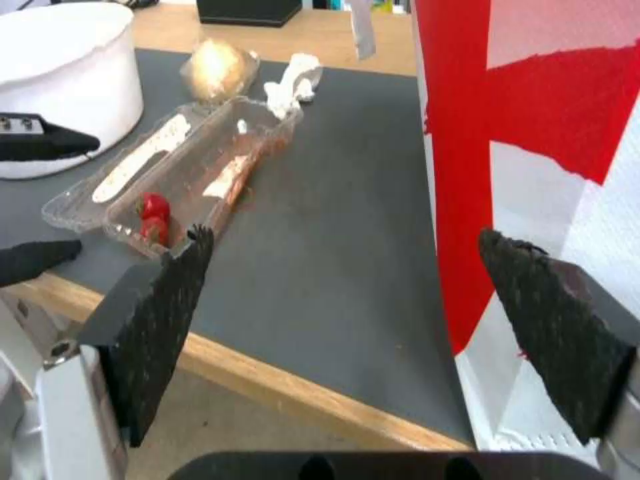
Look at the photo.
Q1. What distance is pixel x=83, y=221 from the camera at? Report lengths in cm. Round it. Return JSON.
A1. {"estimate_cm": 33}

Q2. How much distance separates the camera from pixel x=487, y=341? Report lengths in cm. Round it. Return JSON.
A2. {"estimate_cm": 16}

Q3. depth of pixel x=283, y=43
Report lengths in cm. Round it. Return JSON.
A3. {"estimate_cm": 62}

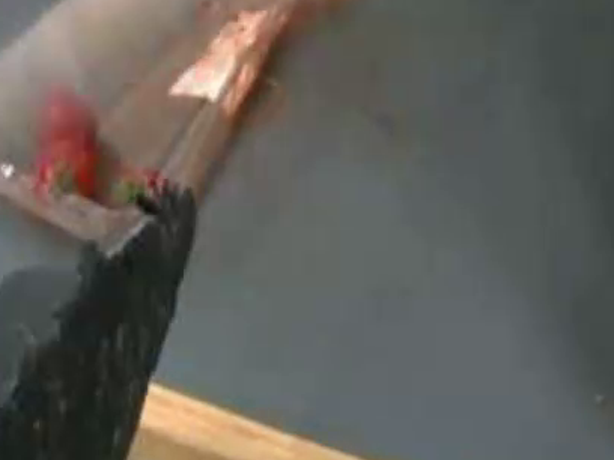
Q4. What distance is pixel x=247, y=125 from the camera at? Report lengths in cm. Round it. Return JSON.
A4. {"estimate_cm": 35}

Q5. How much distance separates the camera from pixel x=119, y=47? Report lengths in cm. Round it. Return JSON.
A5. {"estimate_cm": 37}

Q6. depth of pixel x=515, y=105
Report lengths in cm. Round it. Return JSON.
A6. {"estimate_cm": 34}

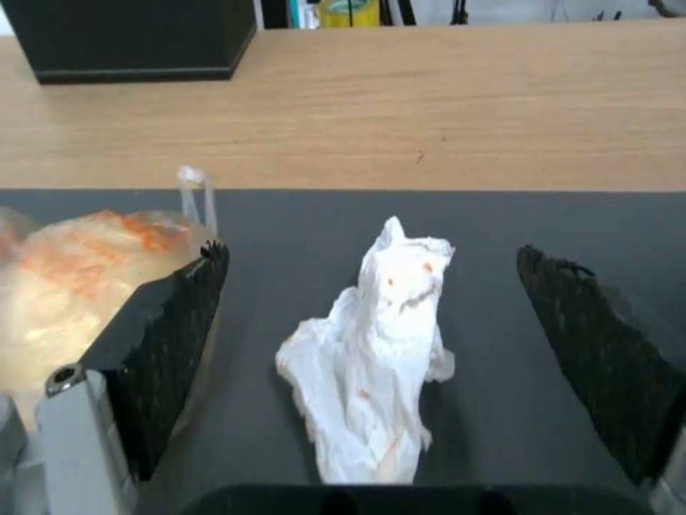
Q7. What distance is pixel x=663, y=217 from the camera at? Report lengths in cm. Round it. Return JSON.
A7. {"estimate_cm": 22}

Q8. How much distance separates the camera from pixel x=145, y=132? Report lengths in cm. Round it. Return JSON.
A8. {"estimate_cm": 27}

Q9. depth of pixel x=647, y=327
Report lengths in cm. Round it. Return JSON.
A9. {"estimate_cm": 8}

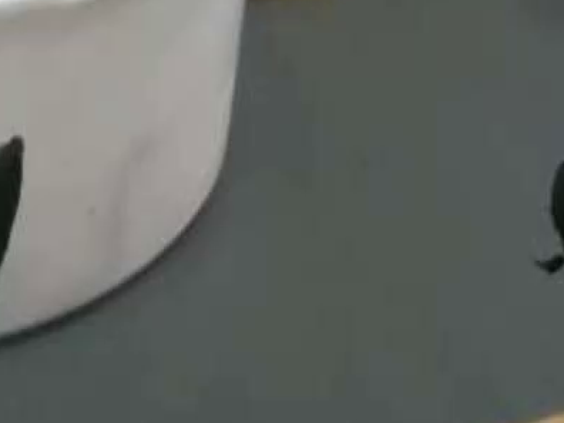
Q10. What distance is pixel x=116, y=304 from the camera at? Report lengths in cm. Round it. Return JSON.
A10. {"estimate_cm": 22}

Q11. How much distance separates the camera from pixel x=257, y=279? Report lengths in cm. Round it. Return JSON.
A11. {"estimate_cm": 23}

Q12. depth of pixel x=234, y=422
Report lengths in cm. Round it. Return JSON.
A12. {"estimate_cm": 19}

